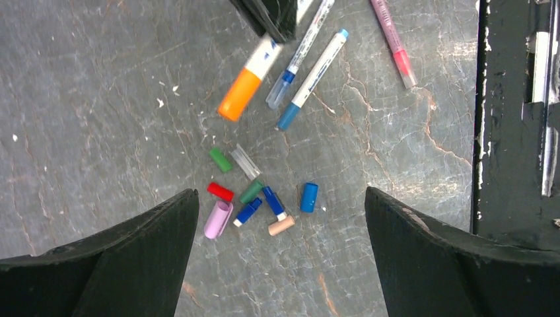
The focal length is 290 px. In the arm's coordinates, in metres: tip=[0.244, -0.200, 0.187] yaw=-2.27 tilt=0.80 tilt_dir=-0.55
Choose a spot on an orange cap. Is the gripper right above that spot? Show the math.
Orange cap: at (245, 85)
Where the gripper would land: (305, 161)
Error right in the image ≈ -0.023 m
Error up in the image ≈ 0.059 m
Image right, in the arm's axes = (cos(yaw), sin(yaw)) = (cos(-2.27), sin(-2.27)) = (-0.644, -0.765)
Image up, in the arm's axes = (-sin(yaw), cos(yaw)) = (0.765, -0.644)
Move = error right × image right + error up × image up = -0.023 × (-0.644, -0.765) + 0.059 × (0.765, -0.644) = (0.060, -0.020) m
Target = tip + move = (0.244, -0.200) + (0.060, -0.020) = (0.304, -0.220) m
Distance to move = √(0.060² + (-0.020)²) = 0.063 m
Lined up (within 0.02 m)? 0.063 ≥ 0.02, so no
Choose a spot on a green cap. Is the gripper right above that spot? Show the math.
Green cap: at (222, 163)
Where the gripper would land: (305, 161)
Error right in the image ≈ -0.093 m
Error up in the image ≈ -0.001 m
Image right, in the arm's axes = (cos(yaw), sin(yaw)) = (cos(-2.27), sin(-2.27)) = (-0.644, -0.765)
Image up, in the arm's axes = (-sin(yaw), cos(yaw)) = (0.765, -0.644)
Move = error right × image right + error up × image up = -0.093 × (-0.644, -0.765) + (-0.001) × (0.765, -0.644) = (0.059, 0.072) m
Target = tip + move = (0.244, -0.200) + (0.059, 0.072) = (0.303, -0.128) m
Distance to move = √(0.059² + 0.072²) = 0.093 m
Lined up (within 0.02 m)? 0.093 ≥ 0.02, so no
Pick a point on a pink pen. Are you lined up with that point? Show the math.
Pink pen: at (387, 24)
Where the gripper would land: (305, 161)
Error right in the image ≈ 0.086 m
Error up in the image ≈ 0.142 m
Image right, in the arm's axes = (cos(yaw), sin(yaw)) = (cos(-2.27), sin(-2.27)) = (-0.644, -0.765)
Image up, in the arm's axes = (-sin(yaw), cos(yaw)) = (0.765, -0.644)
Move = error right × image right + error up × image up = 0.086 × (-0.644, -0.765) + 0.142 × (0.765, -0.644) = (0.053, -0.157) m
Target = tip + move = (0.244, -0.200) + (0.053, -0.157) = (0.297, -0.357) m
Distance to move = √(0.053² + (-0.157)²) = 0.166 m
Lined up (within 0.02 m)? 0.166 ≥ 0.02, so no
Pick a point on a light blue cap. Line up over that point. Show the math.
Light blue cap: at (292, 109)
Where the gripper would land: (305, 161)
Error right in the image ≈ -0.012 m
Error up in the image ≈ 0.058 m
Image right, in the arm's axes = (cos(yaw), sin(yaw)) = (cos(-2.27), sin(-2.27)) = (-0.644, -0.765)
Image up, in the arm's axes = (-sin(yaw), cos(yaw)) = (0.765, -0.644)
Move = error right × image right + error up × image up = -0.012 × (-0.644, -0.765) + 0.058 × (0.765, -0.644) = (0.052, -0.028) m
Target = tip + move = (0.244, -0.200) + (0.052, -0.028) = (0.296, -0.228) m
Distance to move = √(0.052² + (-0.028)²) = 0.059 m
Lined up before the move (within 0.02 m)? 0.059 ≥ 0.02, so no
